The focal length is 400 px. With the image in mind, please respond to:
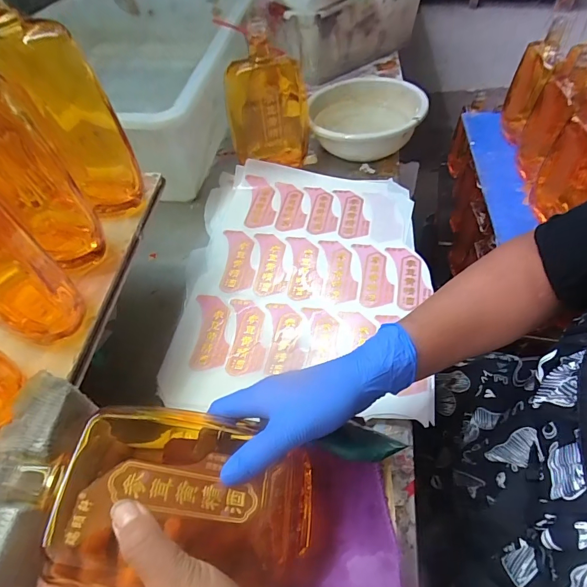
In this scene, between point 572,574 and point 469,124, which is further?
point 469,124

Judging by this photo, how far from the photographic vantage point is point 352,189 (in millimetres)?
621

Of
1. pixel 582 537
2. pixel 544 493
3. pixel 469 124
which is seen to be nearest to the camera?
pixel 582 537

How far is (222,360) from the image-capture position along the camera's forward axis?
46.9cm

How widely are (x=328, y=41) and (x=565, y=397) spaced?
82.4cm

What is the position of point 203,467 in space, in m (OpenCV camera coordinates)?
(-0.060, 0.117, 0.267)

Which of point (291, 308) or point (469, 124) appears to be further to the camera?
point (469, 124)

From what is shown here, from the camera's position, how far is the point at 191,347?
1.597 feet

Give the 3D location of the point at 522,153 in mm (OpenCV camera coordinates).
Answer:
(429, -259, 739)

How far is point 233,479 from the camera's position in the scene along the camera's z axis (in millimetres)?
263

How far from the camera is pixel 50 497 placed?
9.70 inches

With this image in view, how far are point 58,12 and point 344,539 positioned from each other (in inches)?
41.16

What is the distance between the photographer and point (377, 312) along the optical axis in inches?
18.65

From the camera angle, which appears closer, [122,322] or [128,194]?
[128,194]

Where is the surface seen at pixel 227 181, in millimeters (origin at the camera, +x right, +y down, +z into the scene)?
(-100, -174, 662)

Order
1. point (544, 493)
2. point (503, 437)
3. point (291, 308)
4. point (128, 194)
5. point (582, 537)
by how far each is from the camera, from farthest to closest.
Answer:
point (291, 308) → point (128, 194) → point (503, 437) → point (544, 493) → point (582, 537)

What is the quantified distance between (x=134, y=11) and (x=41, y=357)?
77.1 centimetres

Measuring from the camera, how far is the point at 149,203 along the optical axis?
0.445 metres

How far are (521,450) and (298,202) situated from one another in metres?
0.438

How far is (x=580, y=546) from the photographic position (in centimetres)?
19.2

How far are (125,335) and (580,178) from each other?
712 millimetres

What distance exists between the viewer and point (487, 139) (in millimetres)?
814

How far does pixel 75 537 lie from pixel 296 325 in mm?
303
